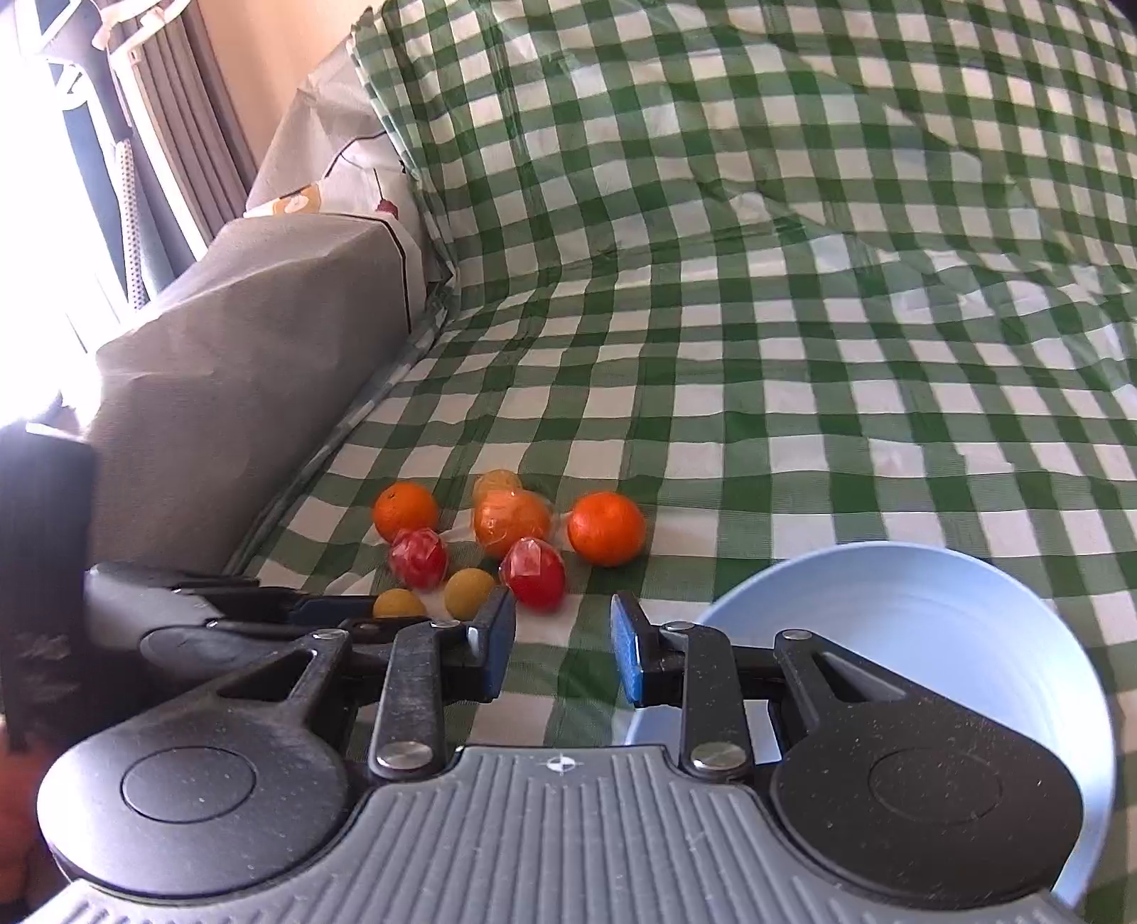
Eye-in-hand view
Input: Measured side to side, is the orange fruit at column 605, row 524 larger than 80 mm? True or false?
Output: false
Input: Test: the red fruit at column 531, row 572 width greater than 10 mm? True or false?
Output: true
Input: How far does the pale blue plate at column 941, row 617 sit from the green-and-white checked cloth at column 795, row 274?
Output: around 327 mm
